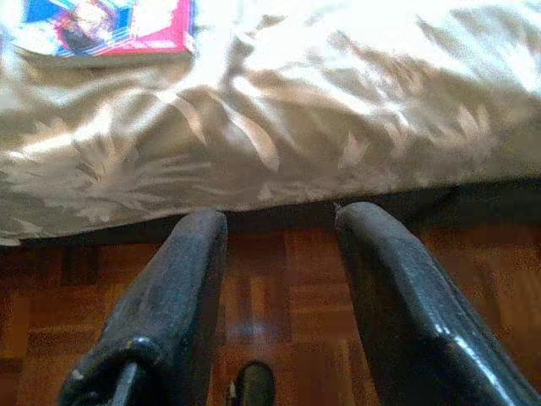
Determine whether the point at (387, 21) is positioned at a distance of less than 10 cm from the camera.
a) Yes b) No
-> b
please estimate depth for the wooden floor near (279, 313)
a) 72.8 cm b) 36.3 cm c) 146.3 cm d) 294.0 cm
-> a
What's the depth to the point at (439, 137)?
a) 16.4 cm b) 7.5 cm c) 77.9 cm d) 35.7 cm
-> d
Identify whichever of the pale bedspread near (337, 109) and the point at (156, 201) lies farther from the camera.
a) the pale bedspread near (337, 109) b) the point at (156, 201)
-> b
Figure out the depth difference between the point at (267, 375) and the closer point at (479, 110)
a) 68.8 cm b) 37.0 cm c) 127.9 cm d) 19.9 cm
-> b
